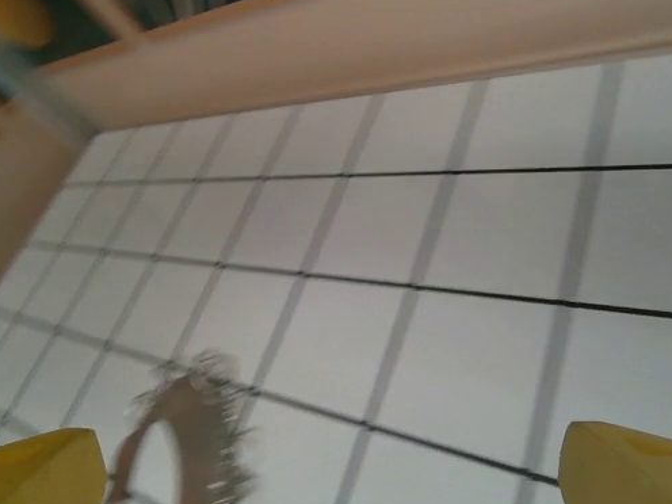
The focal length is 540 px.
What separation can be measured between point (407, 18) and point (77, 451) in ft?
1.486

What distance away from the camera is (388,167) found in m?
0.453

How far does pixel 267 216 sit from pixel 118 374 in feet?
0.654

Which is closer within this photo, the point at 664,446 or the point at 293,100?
the point at 664,446

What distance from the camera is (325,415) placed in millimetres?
355

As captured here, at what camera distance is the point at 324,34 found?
506mm

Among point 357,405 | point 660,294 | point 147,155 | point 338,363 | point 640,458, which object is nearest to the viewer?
point 640,458

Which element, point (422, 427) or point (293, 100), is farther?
point (293, 100)

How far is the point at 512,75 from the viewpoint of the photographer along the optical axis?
0.441 meters

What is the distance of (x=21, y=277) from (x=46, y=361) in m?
0.188

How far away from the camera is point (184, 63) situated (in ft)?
2.031

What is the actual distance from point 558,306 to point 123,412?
356mm

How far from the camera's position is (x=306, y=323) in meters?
0.406

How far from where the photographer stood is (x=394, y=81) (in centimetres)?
51.2

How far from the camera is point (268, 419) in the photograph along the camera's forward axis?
0.375 metres

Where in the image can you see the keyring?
(176,481)

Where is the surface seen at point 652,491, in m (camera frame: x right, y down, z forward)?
(0.041, 0.031, 0.069)

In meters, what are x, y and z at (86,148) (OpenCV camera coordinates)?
(-0.380, -0.157, 0.798)
